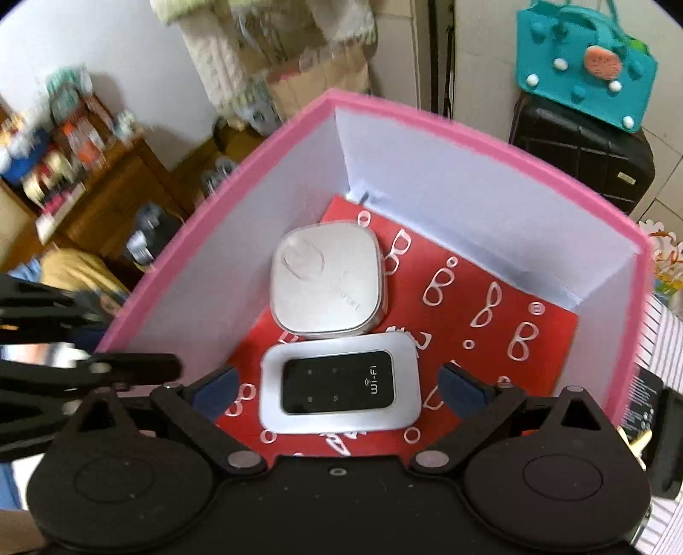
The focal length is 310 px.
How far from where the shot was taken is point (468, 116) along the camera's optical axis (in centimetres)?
81.5

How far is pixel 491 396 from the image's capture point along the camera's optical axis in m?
0.085

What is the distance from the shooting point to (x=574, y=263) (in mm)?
154

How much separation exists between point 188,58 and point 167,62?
95 mm

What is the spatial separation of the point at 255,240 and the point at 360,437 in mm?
138

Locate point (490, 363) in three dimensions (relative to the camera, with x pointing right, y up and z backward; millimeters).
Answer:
(96, -41, -179)

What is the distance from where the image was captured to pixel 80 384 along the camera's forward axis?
0.101 m

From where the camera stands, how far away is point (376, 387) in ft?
0.592

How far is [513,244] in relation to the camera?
182mm

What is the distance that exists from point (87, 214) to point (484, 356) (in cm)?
108.4

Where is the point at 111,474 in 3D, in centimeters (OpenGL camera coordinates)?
(-4.4, -3.5, -4.3)

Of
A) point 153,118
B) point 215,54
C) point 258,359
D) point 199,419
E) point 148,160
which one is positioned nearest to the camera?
point 199,419

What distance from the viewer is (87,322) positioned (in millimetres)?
134

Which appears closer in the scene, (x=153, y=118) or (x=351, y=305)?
(x=351, y=305)

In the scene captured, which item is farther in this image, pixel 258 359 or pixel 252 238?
pixel 258 359

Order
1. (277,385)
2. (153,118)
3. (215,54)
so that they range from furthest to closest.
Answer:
(153,118) > (215,54) > (277,385)

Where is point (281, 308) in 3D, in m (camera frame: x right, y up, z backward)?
(-0.036, -0.007, -0.205)

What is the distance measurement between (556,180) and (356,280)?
13.1 centimetres

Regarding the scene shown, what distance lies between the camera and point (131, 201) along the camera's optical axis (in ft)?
2.784

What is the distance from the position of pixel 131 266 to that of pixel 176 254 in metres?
0.952

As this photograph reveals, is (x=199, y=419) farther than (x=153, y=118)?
No

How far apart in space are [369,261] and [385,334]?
4.6 centimetres

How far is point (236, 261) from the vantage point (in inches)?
7.41
